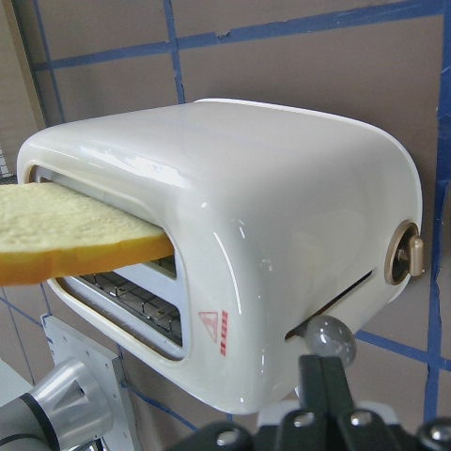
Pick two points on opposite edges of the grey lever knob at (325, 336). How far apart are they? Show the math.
Actual size ≈ 2.4 cm
Edge pixels: (305, 328), (356, 348)
Apparent size = √((356 - 305)² + (348 - 328)²) = 55 px
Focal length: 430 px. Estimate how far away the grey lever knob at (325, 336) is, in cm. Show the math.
Distance = focal length × actual size / apparent size = 430 × 2.4 / 55 = 18.8 cm
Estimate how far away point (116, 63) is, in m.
0.447
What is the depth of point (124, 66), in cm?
44.1
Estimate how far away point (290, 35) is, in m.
0.310
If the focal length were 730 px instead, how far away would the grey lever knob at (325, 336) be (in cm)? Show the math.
Distance = focal length × actual size / apparent size = 730 × 2.4 / 55 = 31.9 cm
